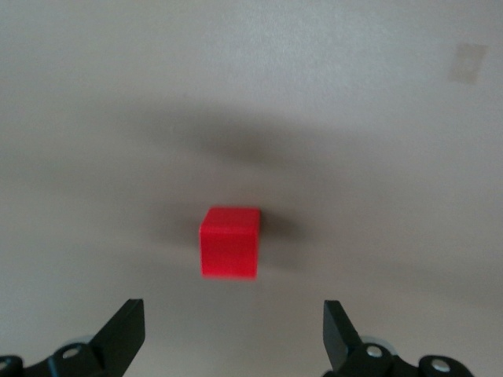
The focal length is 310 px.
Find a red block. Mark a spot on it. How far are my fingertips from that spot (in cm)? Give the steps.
Where the fingertips would meet: pixel (234, 307), depth ~ 16.4 cm
Red block: pixel (229, 229), depth ~ 24.7 cm
Ahead = object depth - fingertip depth = 24.7 - 16.4 = 8.3 cm
Right of the fingertips ~ -0.9 cm
Down from the fingertips ~ -3.2 cm
Total distance = sqrt(ahead**2 + right**2 + down**2) = sqrt(8.3**2 + (-0.9)**2 + (-3.2)**2) = 8.9 cm
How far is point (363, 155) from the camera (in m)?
0.270
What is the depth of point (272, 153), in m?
0.274
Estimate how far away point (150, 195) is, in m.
0.294
